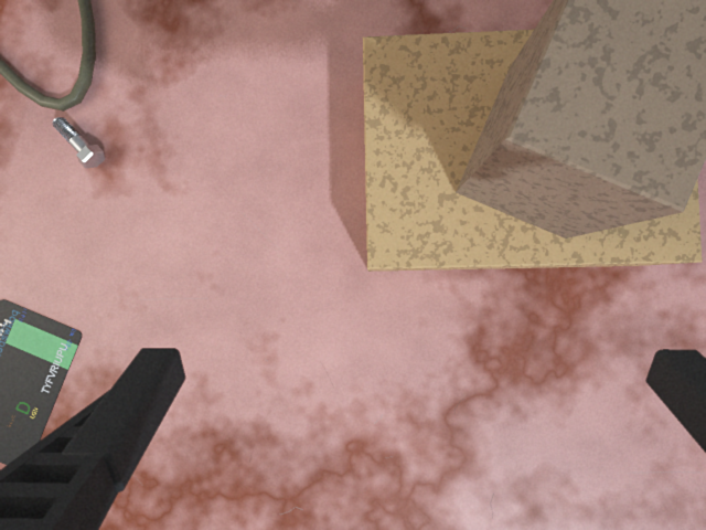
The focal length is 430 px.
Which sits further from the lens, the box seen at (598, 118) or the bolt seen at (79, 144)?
The bolt.
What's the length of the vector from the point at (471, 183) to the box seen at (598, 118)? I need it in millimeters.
~58 millimeters.
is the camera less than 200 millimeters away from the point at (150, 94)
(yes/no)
No.
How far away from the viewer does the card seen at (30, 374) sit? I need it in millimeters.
~249 millimeters.
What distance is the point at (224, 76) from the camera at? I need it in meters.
~0.252 meters.
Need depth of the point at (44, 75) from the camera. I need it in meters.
~0.256 meters.
